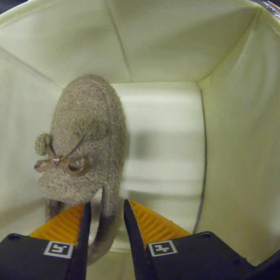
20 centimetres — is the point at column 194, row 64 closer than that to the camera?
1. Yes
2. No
1
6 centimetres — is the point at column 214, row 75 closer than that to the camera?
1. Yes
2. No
2
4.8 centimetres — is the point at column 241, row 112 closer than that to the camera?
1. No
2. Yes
1
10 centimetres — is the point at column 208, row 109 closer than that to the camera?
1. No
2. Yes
1
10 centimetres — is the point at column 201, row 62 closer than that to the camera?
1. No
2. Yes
1
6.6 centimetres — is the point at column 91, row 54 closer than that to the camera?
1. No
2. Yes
1
